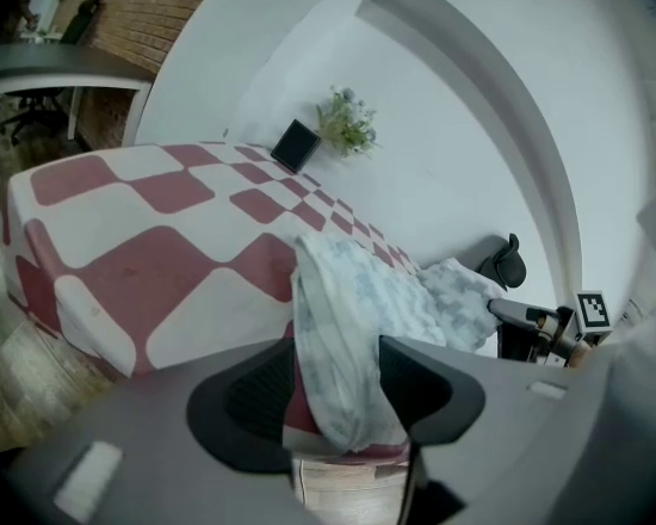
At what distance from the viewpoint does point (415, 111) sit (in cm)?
44.4

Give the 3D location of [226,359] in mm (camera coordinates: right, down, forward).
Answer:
(-51, 49, 79)

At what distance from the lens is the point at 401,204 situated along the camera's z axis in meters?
0.618

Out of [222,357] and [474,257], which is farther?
[474,257]

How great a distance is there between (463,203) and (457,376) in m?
0.761

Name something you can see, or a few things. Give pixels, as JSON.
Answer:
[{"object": "towel", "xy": [351, 328]}]

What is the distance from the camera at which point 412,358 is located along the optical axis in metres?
0.080

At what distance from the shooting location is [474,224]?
0.615 m

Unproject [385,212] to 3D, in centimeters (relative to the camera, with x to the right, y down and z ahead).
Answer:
(21.8, -18.6, 64.1)

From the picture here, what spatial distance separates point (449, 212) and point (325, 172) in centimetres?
50.6

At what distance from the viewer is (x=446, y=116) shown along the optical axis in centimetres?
43.1

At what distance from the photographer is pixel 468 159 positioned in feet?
1.614

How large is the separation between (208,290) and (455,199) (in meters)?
0.782

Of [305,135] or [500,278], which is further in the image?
[500,278]

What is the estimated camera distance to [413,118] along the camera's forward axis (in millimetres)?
458

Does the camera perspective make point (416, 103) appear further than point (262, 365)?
Yes

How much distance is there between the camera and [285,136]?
15.99 inches

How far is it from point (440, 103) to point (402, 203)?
0.391 metres
